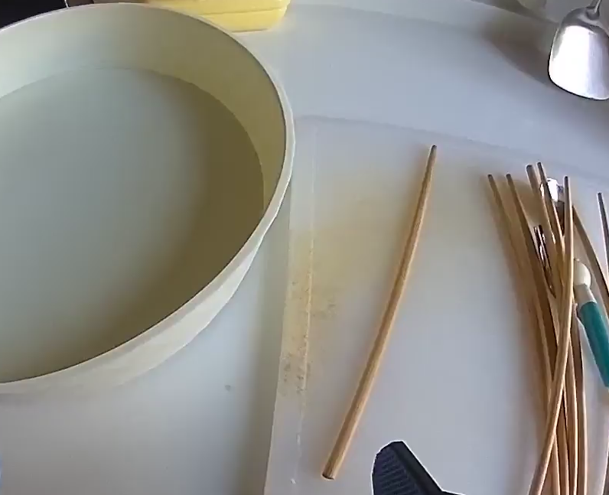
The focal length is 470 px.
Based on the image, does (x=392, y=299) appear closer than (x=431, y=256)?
Yes

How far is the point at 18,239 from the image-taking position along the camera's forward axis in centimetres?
24.6

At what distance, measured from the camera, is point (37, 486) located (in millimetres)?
195

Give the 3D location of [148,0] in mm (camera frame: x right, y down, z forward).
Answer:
(-124, -226, 363)

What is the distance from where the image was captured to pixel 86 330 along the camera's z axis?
223 mm

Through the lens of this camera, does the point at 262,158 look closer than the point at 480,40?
Yes

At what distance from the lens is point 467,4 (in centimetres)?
45.2

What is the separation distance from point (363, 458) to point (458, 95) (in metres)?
0.32

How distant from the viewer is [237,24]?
15.73 inches

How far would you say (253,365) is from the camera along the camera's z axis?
9.74 inches

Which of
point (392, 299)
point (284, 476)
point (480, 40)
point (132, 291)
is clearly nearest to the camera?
point (284, 476)

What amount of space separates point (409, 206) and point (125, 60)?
0.24 m

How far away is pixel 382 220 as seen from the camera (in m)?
0.30

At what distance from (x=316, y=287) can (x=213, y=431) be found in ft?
0.32

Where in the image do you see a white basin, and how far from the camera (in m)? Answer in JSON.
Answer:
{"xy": [64, 200], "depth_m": 0.265}

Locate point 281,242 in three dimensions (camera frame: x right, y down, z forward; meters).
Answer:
(-0.014, -0.003, 0.287)

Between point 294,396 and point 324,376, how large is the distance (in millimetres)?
19

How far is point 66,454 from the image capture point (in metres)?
0.21
